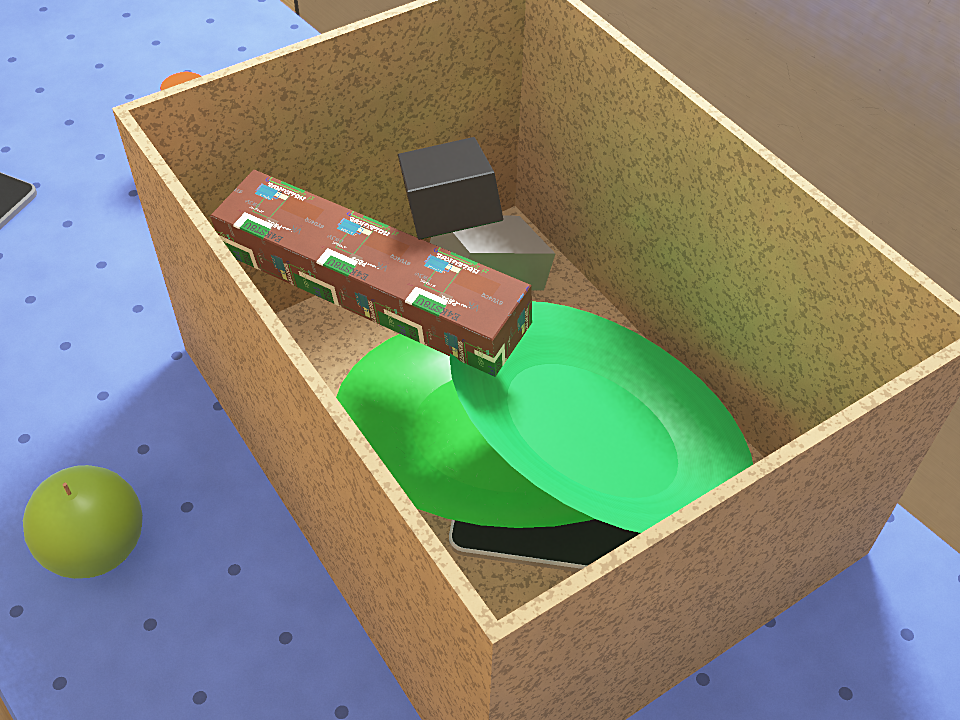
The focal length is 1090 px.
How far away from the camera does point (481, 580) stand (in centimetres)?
68.9

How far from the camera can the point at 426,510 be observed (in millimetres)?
637

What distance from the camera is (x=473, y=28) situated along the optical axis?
0.75m

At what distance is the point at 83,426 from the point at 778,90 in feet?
2.19

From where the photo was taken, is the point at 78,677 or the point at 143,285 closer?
the point at 78,677

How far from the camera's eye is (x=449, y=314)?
0.61m

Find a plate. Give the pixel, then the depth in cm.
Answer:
[603, 419], 67.0 cm

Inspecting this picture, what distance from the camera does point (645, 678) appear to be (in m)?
0.60

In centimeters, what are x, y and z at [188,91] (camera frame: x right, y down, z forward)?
(-17.5, -16.1, 65.4)

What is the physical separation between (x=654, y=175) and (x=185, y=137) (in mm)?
301

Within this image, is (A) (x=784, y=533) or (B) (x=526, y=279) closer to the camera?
(A) (x=784, y=533)

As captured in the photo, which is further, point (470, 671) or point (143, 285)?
point (143, 285)

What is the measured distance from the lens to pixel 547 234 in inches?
34.72

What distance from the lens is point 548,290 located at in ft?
2.78

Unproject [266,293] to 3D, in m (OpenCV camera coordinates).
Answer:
(-0.158, -0.049, 0.809)

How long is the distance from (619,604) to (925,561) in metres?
0.31

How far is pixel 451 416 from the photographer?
0.74 m

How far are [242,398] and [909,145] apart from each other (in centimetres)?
59.5
